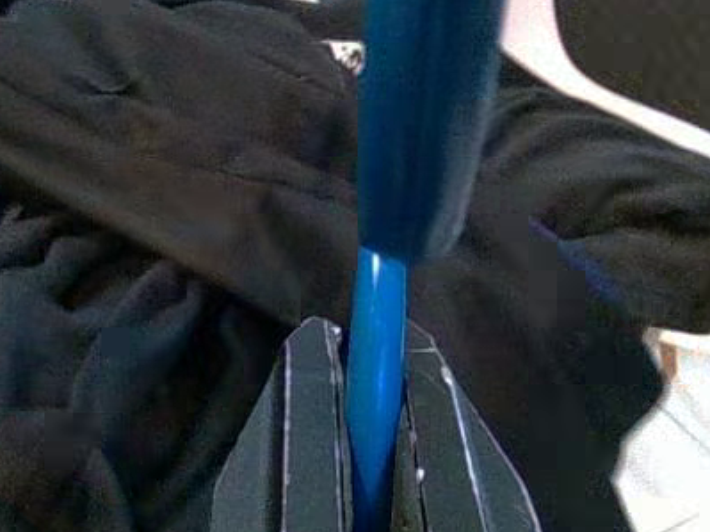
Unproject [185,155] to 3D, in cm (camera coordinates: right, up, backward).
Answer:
(-6.0, 4.0, -25.3)

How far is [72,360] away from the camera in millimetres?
205

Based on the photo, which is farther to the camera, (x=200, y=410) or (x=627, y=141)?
(x=627, y=141)

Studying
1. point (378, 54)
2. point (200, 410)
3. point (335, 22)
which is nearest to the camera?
point (378, 54)

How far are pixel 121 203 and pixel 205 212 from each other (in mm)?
28

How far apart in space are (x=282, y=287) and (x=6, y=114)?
0.118 meters

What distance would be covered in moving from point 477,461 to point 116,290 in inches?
6.91

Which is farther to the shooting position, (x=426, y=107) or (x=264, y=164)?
(x=264, y=164)

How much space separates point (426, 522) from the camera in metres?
0.072

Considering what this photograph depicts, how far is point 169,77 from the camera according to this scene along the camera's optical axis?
272 millimetres

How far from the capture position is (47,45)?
26.6 centimetres

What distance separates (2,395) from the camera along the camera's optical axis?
7.39 inches

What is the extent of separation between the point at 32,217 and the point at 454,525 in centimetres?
21.6

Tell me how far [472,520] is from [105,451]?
0.459 ft

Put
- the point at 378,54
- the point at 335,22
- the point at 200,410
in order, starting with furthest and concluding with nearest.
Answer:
1. the point at 335,22
2. the point at 200,410
3. the point at 378,54

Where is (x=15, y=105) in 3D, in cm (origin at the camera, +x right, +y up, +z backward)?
(-12.3, 5.8, -25.0)

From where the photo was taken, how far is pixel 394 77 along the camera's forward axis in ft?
0.239

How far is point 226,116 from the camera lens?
0.273m

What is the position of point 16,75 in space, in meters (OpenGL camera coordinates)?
(-0.124, 0.070, -0.255)

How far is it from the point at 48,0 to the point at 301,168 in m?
0.132

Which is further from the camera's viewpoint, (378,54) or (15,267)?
(15,267)

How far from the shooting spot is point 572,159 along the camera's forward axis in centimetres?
37.5

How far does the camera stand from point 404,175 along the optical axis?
0.253ft
